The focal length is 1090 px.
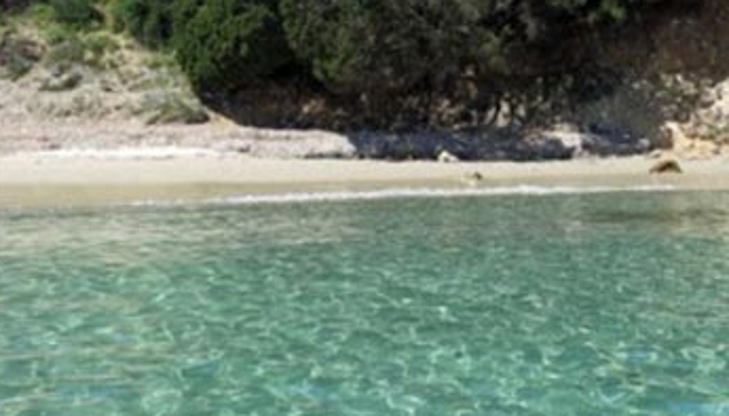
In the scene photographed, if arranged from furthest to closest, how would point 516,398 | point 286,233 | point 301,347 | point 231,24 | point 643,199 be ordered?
point 231,24
point 643,199
point 286,233
point 301,347
point 516,398

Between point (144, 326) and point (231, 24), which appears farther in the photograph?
point (231, 24)

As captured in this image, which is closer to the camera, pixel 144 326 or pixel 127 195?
pixel 144 326

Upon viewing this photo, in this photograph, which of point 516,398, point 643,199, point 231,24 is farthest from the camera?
point 231,24

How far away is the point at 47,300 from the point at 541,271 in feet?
17.5

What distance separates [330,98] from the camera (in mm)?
31553

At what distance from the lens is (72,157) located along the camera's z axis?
25725mm

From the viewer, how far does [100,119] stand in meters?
30.2

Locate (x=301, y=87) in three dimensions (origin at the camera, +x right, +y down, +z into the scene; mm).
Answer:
(-1847, -3502, 31668)

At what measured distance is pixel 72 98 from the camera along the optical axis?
102 ft

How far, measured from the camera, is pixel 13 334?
9.07 metres

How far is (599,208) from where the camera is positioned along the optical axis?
1910 centimetres

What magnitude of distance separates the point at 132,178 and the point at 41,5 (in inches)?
649

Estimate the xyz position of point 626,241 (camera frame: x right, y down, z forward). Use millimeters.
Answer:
(3458, 442, 14726)

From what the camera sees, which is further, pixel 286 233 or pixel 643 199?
pixel 643 199

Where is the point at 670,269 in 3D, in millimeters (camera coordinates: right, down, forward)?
(3410, 679, 12452)

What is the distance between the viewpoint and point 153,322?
957cm

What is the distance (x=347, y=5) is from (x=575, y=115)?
8414 millimetres

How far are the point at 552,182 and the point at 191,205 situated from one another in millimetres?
8706

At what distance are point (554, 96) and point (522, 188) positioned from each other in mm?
10310

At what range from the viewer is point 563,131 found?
1229 inches

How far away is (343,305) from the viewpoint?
10.4 m

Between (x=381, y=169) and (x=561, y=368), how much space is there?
709 inches
